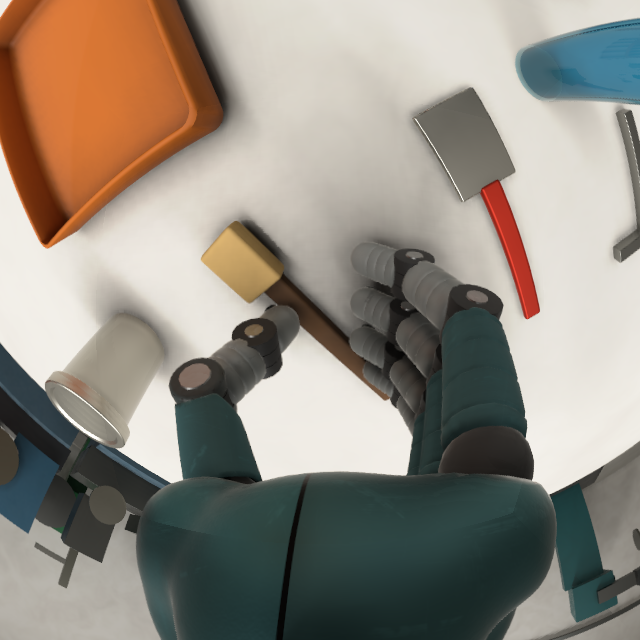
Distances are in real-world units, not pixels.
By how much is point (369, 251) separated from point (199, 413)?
0.09m

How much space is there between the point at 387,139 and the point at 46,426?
2.16m

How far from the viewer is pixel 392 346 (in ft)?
0.43

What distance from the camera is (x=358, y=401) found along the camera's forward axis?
201 millimetres

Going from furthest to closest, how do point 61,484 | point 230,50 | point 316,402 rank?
point 61,484 → point 316,402 → point 230,50

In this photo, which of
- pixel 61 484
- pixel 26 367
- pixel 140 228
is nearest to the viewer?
pixel 140 228

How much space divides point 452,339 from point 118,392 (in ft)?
0.56

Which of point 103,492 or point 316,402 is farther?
point 103,492

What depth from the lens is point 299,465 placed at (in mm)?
273

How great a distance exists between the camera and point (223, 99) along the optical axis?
0.10m

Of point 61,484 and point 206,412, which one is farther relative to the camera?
point 61,484

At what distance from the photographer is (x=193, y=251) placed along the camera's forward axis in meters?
0.14

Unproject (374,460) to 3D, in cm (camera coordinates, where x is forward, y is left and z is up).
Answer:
(25.6, -5.4, -13.9)

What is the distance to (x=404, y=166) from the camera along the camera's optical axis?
0.11 metres

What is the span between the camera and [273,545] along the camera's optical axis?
0.083 feet

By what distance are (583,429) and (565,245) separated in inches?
11.17

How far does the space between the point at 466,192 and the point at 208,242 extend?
0.422 ft

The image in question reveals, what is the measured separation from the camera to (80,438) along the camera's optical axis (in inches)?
91.34

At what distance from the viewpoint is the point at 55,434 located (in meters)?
1.15

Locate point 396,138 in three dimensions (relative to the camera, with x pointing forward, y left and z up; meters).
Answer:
(0.102, -0.033, 0.078)

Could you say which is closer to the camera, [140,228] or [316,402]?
[140,228]

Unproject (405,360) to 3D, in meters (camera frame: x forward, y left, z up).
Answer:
(0.122, -0.038, -0.018)

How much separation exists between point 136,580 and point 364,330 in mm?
4143
